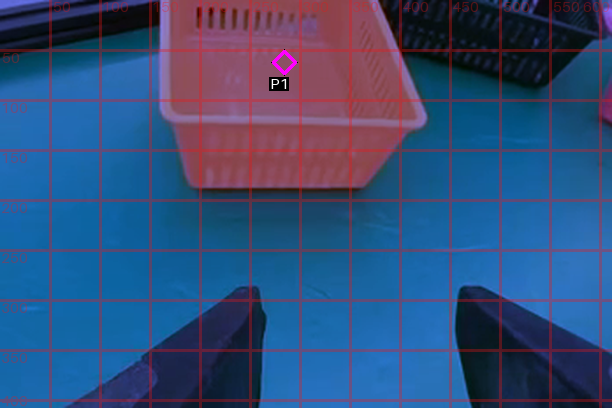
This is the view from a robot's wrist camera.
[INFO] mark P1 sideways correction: 2.5 cm to the left.
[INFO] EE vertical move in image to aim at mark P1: Up.
